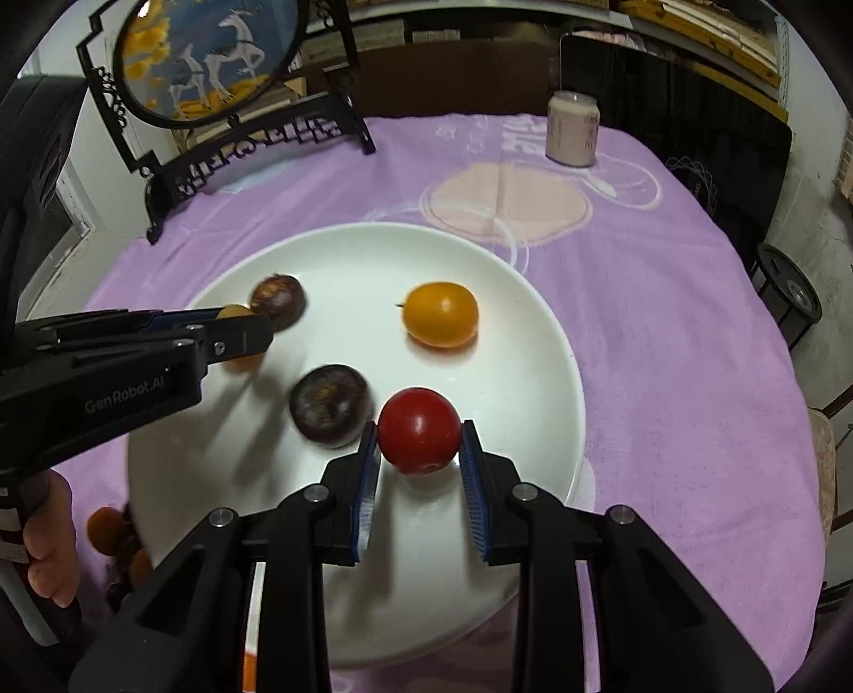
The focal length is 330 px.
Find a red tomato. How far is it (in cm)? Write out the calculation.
Location: (419, 430)
Opposite edges: (419, 387), (419, 474)
Span in pixels = 474 − 387 = 87 px
Actual span ≈ 3.0 cm
Distance from the camera = focal length × actual span / span in pixels = 330 × 3.0 / 87 = 11.4 cm
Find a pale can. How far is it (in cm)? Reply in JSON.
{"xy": [571, 128], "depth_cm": 28.3}
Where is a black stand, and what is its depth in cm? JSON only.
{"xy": [228, 107], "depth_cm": 31.7}
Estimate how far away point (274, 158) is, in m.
0.424
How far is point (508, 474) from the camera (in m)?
0.086
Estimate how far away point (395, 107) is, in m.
0.872
